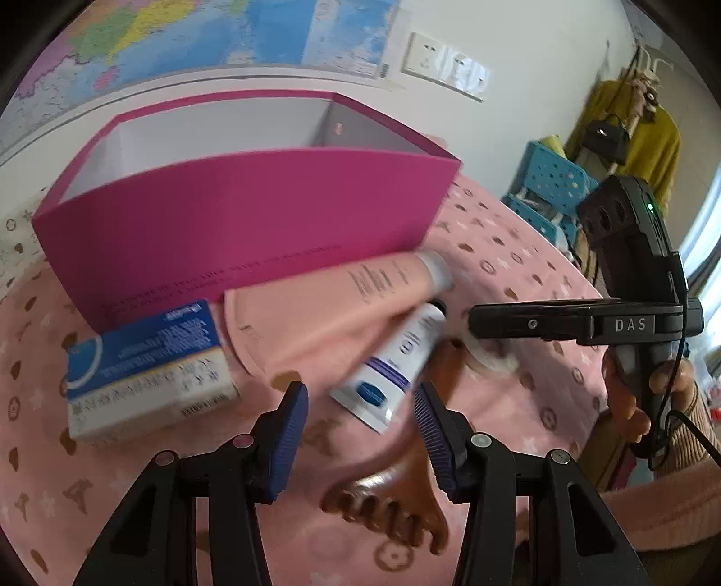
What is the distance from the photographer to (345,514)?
0.114 meters

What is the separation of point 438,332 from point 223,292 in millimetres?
152

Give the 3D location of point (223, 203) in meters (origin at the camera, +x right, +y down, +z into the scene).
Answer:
(-0.072, -0.059, 0.124)

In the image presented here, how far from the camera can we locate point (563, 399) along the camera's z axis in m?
0.192

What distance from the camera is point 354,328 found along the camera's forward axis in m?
0.185

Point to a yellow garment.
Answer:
[655, 146]

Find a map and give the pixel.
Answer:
(203, 40)

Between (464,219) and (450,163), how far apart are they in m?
0.189

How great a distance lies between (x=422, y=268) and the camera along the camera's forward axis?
212 mm

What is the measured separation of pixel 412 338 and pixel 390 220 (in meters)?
0.093

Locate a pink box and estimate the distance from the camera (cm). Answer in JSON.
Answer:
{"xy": [243, 216], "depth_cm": 13.8}

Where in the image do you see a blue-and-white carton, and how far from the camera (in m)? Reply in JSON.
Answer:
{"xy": [144, 374], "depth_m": 0.109}

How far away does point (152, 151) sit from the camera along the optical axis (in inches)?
8.65

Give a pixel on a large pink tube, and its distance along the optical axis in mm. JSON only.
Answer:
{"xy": [342, 307], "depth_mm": 179}

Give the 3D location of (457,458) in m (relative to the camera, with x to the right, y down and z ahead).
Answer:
(0.028, 0.041, 0.071)

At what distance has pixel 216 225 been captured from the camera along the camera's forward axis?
0.132 metres

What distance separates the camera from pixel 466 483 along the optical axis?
64 millimetres

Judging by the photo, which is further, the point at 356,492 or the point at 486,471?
the point at 356,492

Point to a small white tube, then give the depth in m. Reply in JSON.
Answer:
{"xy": [397, 360], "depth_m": 0.167}

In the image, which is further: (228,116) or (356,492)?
(228,116)

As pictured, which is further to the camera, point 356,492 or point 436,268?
point 436,268

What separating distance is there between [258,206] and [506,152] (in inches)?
31.76

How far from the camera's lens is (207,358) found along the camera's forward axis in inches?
4.98
